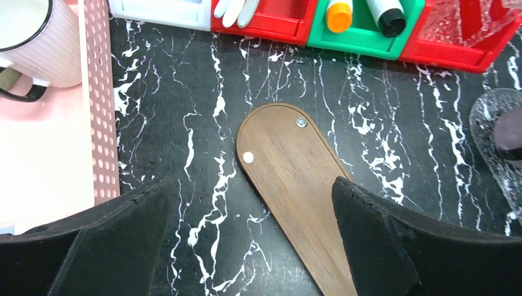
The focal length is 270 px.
the toothbrush at pixel (245,21) offset left or right of the gripper	left by 1.0 cm
lens-to-toothbrush at pixel (245,21) distance	30.1 cm
